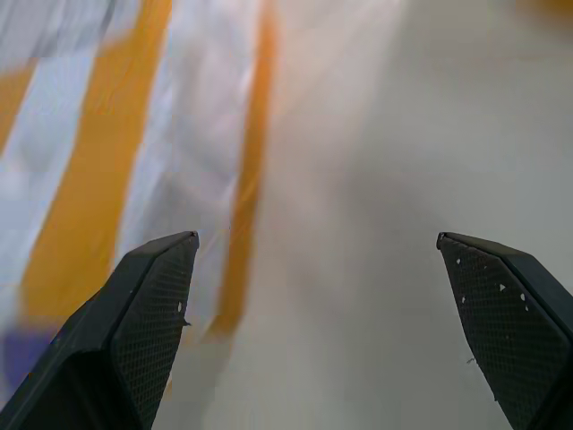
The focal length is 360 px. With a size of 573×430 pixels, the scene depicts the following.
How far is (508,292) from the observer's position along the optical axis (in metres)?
0.071

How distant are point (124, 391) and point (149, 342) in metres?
0.010

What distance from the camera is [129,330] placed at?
2.39 inches

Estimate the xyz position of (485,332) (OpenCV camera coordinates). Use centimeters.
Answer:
(4.5, 2.6, 7.9)

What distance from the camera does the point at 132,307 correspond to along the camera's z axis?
0.062 meters

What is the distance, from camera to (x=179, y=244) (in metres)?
0.090

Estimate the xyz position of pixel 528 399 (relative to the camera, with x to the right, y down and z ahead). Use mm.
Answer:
(45, 34, 65)

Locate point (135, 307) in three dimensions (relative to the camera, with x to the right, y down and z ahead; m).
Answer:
(-0.027, 0.016, 0.064)

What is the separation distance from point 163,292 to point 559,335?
0.074m

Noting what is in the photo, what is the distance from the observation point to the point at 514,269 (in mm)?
72

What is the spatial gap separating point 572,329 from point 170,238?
0.280 ft

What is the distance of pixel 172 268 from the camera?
84mm

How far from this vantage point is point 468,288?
0.088 metres

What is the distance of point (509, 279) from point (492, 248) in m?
0.012

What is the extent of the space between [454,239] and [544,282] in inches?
1.17

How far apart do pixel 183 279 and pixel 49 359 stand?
0.127 feet

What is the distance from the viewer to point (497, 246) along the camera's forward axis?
0.271 ft

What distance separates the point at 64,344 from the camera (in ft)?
0.186
